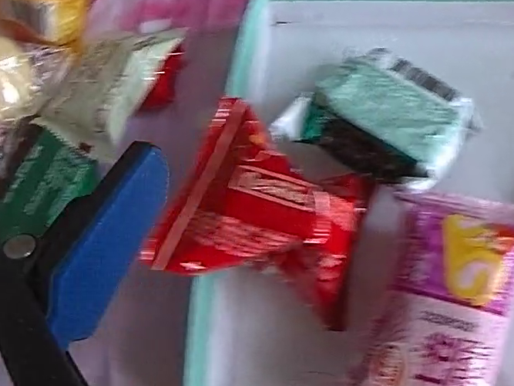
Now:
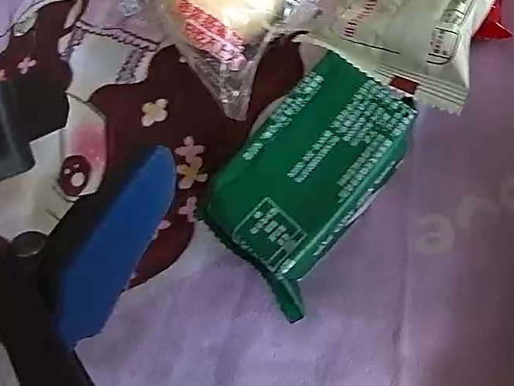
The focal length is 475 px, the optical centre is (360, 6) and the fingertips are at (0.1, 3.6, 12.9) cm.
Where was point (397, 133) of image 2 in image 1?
[76, 180]
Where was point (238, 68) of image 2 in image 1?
[1, 144]
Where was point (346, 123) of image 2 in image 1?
[50, 175]
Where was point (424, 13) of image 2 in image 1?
[93, 97]
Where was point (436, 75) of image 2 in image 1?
[99, 139]
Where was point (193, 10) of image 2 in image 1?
out of view
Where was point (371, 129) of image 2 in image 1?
[62, 178]
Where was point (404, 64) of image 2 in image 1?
[84, 134]
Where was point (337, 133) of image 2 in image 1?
[46, 182]
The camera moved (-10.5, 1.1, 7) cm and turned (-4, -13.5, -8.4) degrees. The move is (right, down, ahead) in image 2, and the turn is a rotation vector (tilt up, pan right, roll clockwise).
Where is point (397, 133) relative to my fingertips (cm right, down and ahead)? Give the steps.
Match in image 1: (76, 180)
Lens distortion: too large to triangulate
Estimated depth ≈ 14.0 cm
Right of the camera = (x - centre x) * depth / focal length = (397 - 360) * 14.0 / 475 = 1.1 cm
Down from the camera = (y - centre y) * depth / focal length = (133 - 6) * 14.0 / 475 = 3.7 cm
From the fingertips = (right, down, depth) - fingertips = (1.1, 3.7, 14.0) - (0.1, 3.6, 12.9) = (1.0, 0.1, 1.1) cm
Would closing now pinch that exact spot? maybe
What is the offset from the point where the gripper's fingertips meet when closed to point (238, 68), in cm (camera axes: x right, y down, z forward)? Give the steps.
Match in image 1: (1, 144)
Lens distortion: too large to triangulate
Estimated depth ≈ 16.5 cm
Right of the camera ≈ -4.4 cm
Down from the camera ≈ 2.2 cm
From the fingertips = (right, down, depth) - fingertips = (-4.4, 2.2, 16.5) - (0.1, 3.6, 12.9) = (-4.5, -1.4, 3.6) cm
Would closing now pinch that exact spot? no
